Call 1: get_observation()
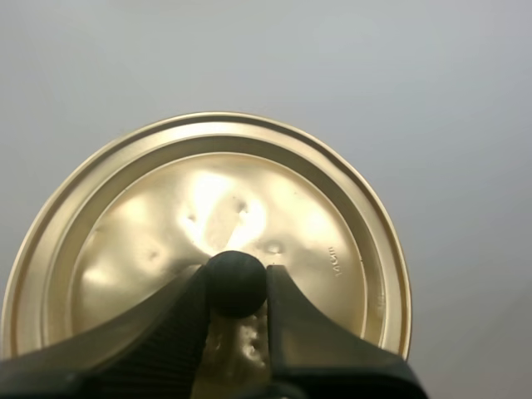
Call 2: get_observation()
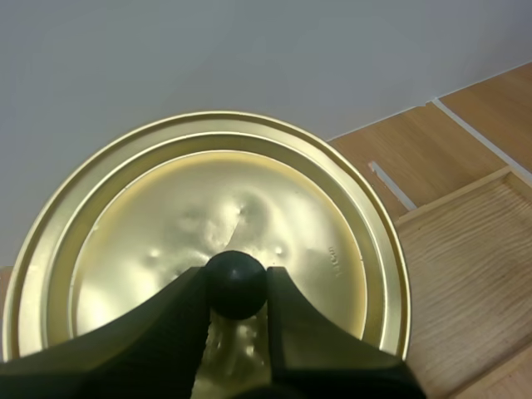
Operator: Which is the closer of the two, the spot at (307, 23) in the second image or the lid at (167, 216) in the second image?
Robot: The lid at (167, 216) in the second image.
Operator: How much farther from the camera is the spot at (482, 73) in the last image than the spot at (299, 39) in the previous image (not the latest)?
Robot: 5.5 inches.
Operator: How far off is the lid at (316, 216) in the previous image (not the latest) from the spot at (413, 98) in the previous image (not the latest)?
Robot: Approximately 11.6 inches.
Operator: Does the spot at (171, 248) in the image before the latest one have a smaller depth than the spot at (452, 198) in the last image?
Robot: Yep.
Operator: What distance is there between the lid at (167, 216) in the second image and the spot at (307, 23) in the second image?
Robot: Approximately 9.1 inches.
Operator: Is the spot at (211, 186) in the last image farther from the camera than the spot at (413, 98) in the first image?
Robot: Nope.
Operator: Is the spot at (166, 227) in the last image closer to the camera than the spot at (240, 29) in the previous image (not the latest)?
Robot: Yep.
